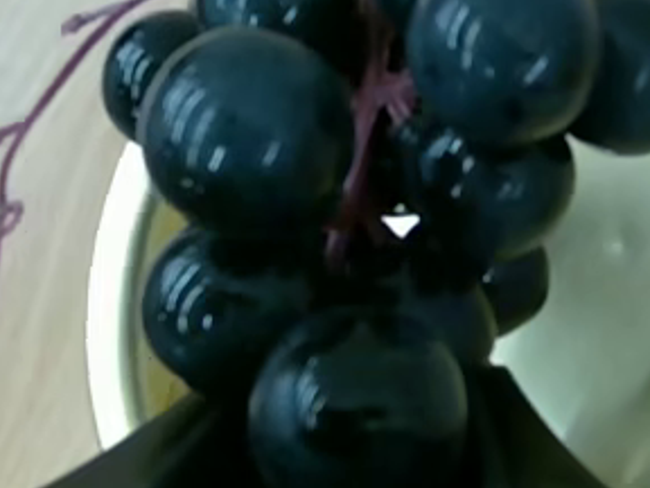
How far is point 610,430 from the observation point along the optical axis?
0.698 feet

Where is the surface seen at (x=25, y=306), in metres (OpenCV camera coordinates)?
(-0.088, 0.018, 0.283)

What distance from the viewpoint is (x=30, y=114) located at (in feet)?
0.927

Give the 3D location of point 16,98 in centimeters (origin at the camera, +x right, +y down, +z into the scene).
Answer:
(-9.4, -4.6, 28.8)

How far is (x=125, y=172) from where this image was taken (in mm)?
189

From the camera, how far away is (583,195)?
0.219 metres

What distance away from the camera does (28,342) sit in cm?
28.2

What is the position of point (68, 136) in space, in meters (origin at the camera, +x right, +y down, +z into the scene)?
(-0.077, -0.033, 0.281)

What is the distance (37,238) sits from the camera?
28.3cm

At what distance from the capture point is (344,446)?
9.1 centimetres

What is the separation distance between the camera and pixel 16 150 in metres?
0.286

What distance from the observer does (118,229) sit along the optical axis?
0.188 metres
